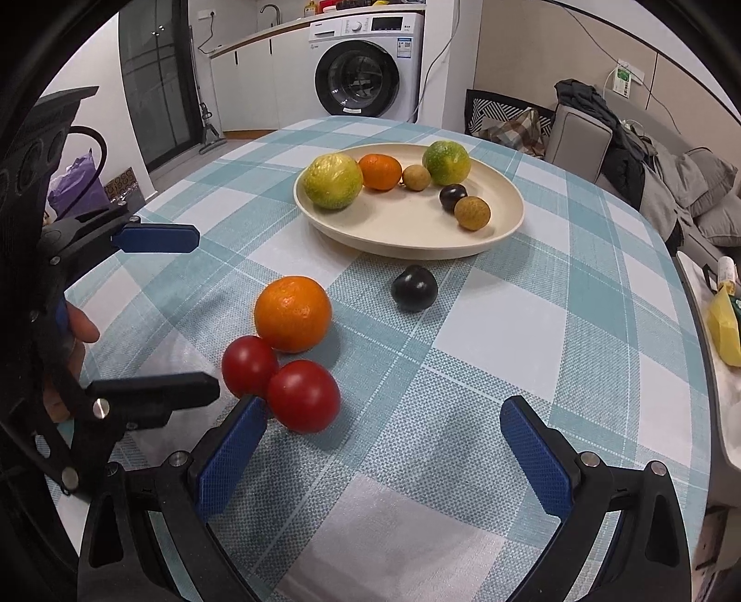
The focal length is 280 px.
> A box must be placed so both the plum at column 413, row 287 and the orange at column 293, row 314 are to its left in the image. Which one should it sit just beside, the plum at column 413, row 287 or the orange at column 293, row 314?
the plum
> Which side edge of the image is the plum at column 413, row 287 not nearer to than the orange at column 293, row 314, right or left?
left
